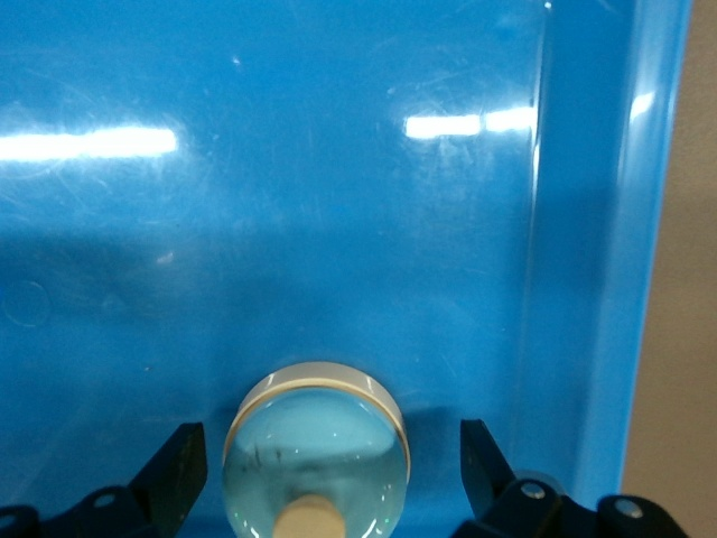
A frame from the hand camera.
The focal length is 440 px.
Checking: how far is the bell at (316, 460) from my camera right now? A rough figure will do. 13 centimetres or so.
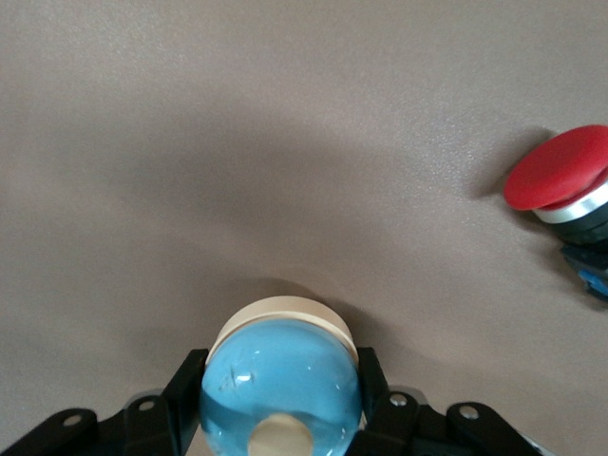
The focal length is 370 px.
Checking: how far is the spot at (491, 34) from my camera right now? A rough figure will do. 14 centimetres or so.
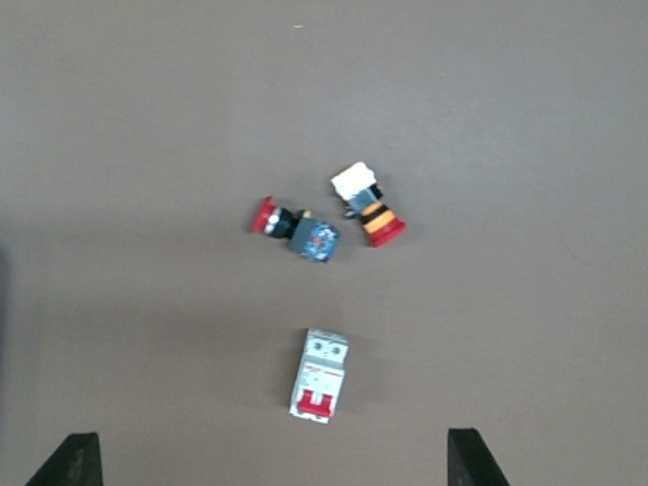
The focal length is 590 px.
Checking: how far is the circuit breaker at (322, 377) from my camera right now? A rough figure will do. 52 centimetres or so.
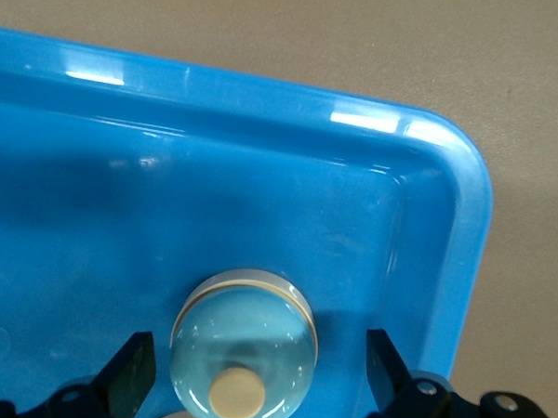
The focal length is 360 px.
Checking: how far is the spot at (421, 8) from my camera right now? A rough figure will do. 15 centimetres or so.
